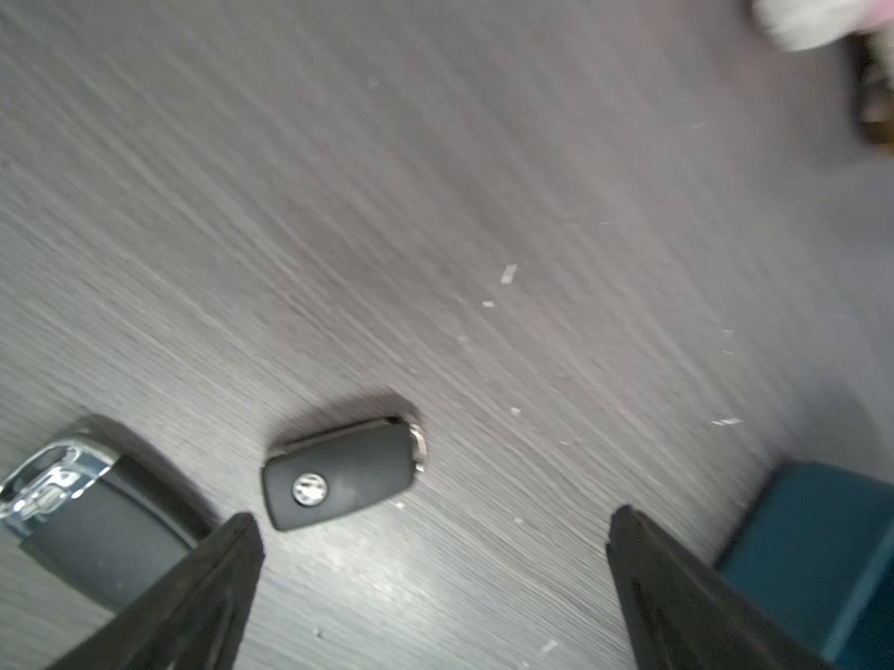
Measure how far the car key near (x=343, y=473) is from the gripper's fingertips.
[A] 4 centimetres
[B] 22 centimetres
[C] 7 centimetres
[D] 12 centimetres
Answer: C
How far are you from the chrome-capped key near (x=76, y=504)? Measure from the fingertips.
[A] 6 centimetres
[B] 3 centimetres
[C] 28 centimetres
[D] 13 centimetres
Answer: D
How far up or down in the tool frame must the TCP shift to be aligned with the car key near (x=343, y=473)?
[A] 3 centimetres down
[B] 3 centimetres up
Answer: A
